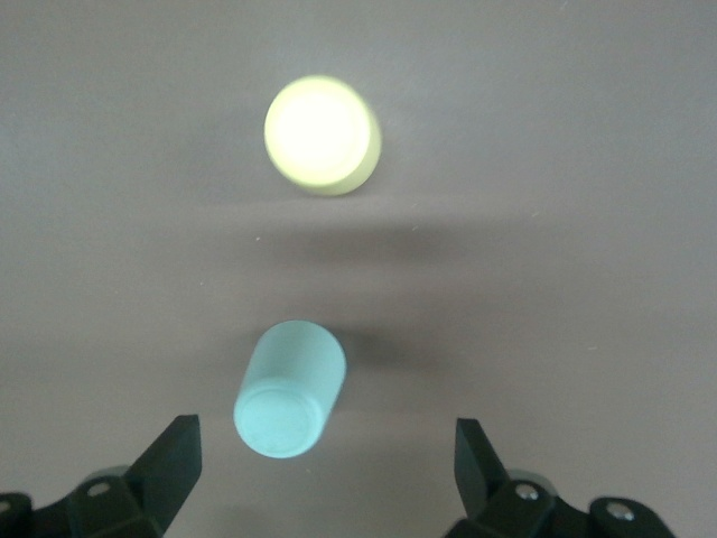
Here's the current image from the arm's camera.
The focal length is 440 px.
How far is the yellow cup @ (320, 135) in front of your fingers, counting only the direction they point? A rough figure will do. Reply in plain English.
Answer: Only counting the approach direction, the yellow cup @ (320, 135) is forward of the fingertip plane by 3 inches.
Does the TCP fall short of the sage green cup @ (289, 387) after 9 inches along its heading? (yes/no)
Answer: No
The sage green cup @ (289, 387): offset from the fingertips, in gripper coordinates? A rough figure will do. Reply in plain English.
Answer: In the end effector's own frame, reaching the sage green cup @ (289, 387) takes a move of 1 inch left, 1 inch down and 4 inches forward.
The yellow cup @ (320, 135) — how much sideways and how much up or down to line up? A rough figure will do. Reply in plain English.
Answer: Before approaching the yellow cup @ (320, 135), the arm must first move 0 inches left and 5 inches up.
